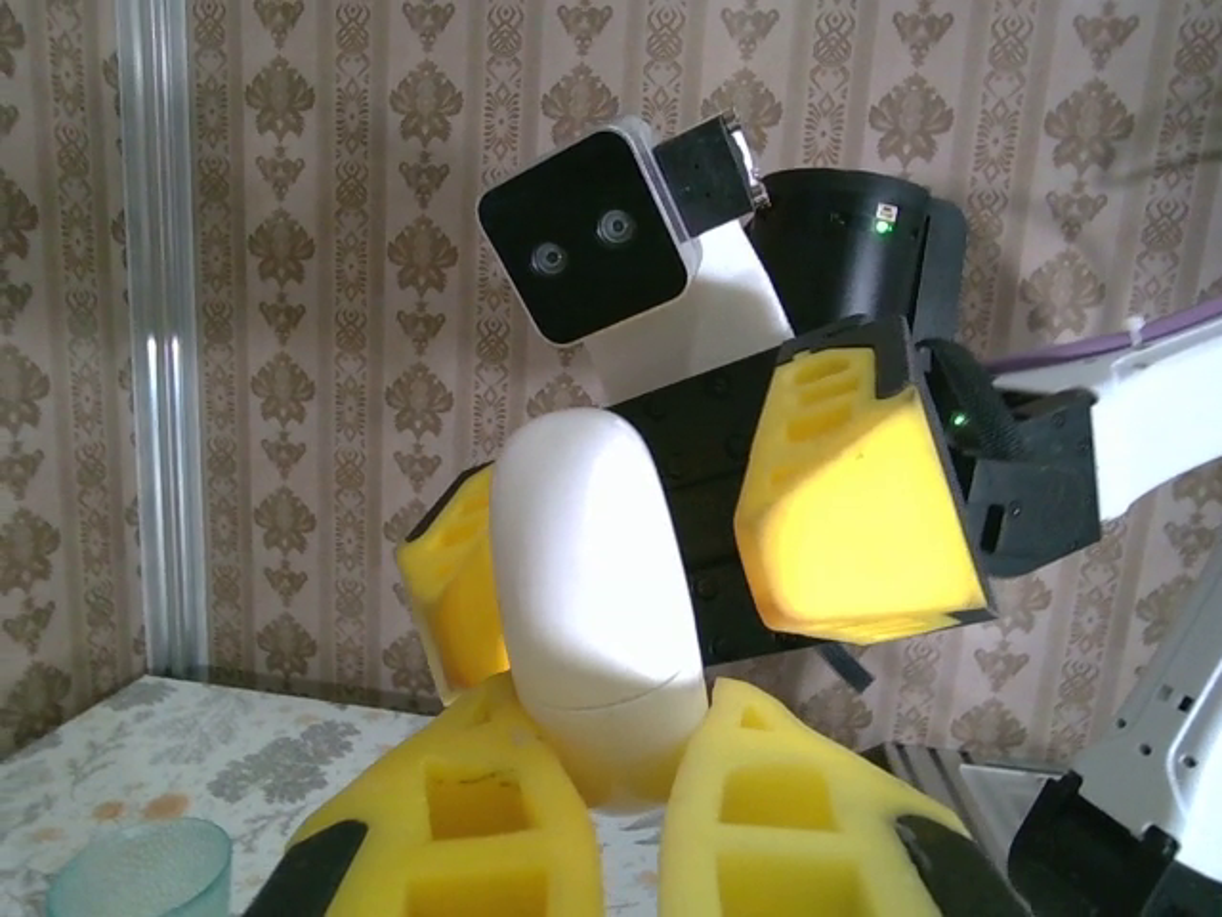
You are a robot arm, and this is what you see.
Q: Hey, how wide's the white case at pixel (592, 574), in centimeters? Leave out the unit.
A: 2.0
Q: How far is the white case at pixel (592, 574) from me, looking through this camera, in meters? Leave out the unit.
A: 0.074
